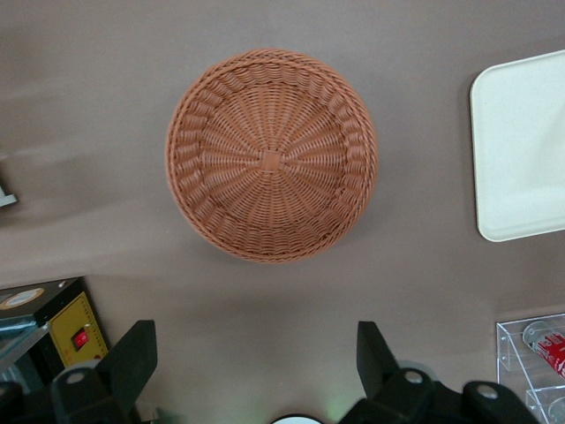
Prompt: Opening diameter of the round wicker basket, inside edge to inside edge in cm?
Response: 27.5 centimetres

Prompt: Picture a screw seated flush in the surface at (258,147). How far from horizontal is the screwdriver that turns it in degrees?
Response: 89 degrees

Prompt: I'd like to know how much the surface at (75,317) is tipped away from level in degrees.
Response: 88 degrees

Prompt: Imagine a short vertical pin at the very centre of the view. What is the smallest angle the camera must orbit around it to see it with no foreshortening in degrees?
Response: 74 degrees

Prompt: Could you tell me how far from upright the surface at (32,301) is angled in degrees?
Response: 0 degrees

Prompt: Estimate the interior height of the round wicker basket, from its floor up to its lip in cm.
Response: 4.7 centimetres

